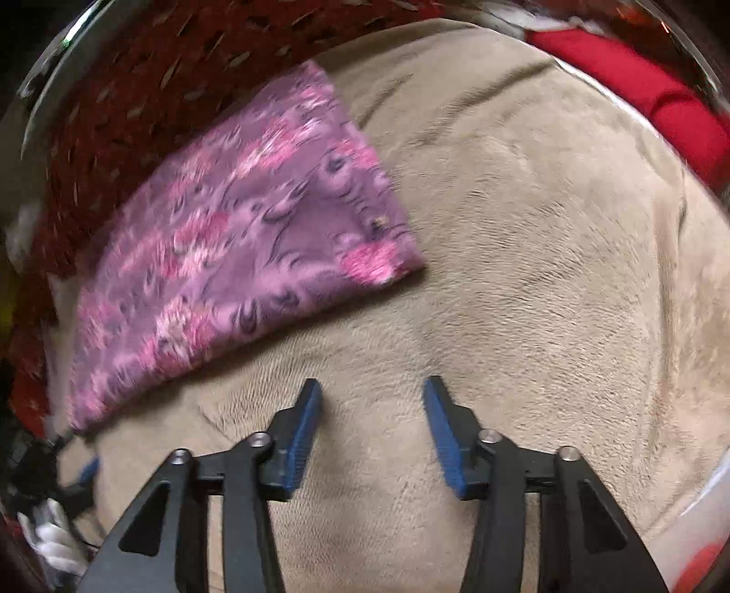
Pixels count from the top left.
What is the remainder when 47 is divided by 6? The remainder when 47 is divided by 6 is 5.
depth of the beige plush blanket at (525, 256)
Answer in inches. Its depth is about 4.9 inches.
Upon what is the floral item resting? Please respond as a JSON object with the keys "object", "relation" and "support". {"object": "floral cloth", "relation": "on", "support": "beige blanket"}
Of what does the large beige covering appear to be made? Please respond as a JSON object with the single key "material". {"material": "plush fabric"}
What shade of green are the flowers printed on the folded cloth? The flowers printed on the folded cloth are pink, not green.
